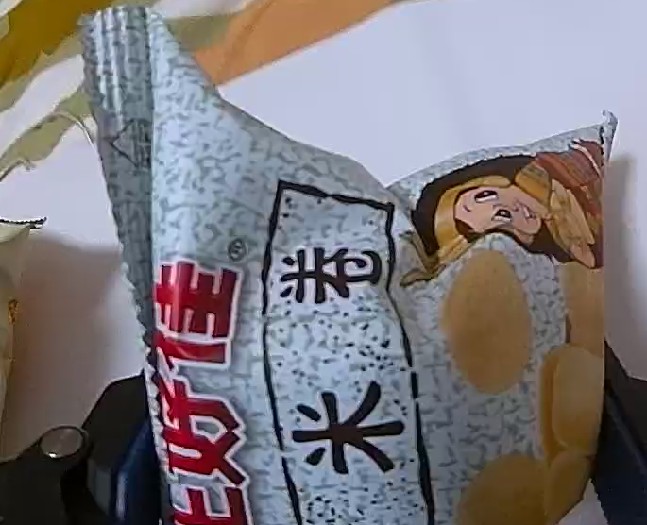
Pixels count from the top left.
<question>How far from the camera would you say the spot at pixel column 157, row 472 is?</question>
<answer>3.5 in</answer>
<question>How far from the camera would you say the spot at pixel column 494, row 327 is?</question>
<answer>3.3 in</answer>
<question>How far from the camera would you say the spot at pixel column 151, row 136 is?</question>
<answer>3.3 in</answer>
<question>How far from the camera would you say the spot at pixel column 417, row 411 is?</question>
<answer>3.1 in</answer>
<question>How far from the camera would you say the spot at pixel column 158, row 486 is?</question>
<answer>3.5 in</answer>
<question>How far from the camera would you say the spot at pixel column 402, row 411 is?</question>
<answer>3.0 in</answer>
